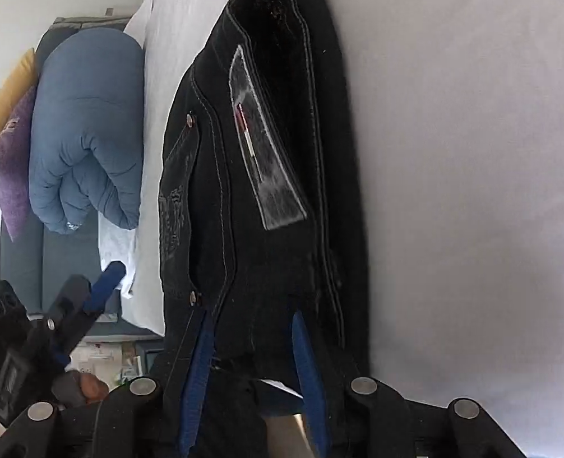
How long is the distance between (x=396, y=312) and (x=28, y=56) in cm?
164.9

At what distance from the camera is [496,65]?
87 mm

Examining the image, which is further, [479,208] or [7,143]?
[7,143]

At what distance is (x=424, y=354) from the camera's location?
117 mm

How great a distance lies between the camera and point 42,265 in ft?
4.907

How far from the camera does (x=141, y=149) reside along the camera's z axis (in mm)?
1002

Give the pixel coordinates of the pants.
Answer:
[262,162]

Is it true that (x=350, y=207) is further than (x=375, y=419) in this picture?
Yes

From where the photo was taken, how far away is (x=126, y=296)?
1.334 metres

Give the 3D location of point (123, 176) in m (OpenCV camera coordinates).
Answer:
(-0.480, -0.166, 0.976)

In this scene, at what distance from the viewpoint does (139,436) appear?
59mm

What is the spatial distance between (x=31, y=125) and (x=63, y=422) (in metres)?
1.324

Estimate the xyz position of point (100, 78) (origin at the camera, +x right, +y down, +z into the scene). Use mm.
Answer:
(-645, -556, 1053)

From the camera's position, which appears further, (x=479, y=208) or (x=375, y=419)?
(x=479, y=208)

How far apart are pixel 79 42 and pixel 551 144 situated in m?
1.578

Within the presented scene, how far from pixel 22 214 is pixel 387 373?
1.368 m

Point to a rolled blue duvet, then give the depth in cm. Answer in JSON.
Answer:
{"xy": [88, 140], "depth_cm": 88.7}

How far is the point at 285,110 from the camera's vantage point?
0.153 meters

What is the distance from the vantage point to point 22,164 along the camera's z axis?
0.938m
